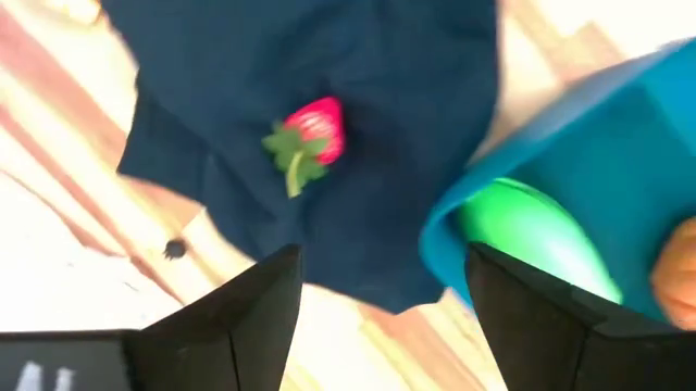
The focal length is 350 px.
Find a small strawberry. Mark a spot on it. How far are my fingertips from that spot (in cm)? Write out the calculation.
Where the fingertips would meet: at (387, 256), depth ≈ 10.9 cm
Small strawberry: at (310, 137), depth ≈ 17.2 cm
Forward = object depth - fingertip depth = 17.2 - 10.9 = 6.3 cm
Right of the fingertips ≈ -3.2 cm
Down from the fingertips ≈ -4.8 cm
Total distance = √(forward² + right² + down²) = √(6.3² + (-3.2)² + (-4.8)²) = 8.5 cm
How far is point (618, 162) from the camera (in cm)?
17.9
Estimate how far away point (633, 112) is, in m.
0.170
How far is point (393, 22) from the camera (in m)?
0.178
